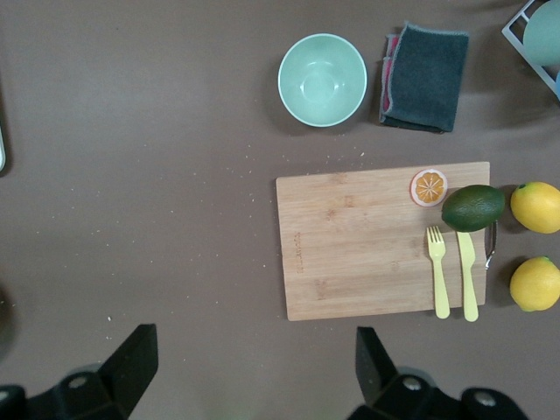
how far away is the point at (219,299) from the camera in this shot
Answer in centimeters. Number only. 56.9
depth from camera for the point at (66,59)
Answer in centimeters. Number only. 50.0
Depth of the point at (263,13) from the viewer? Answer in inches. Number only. 19.3
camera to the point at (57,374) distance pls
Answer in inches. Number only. 23.5
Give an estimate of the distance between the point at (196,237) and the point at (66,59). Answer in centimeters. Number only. 33.0
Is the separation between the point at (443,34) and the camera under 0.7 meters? Yes
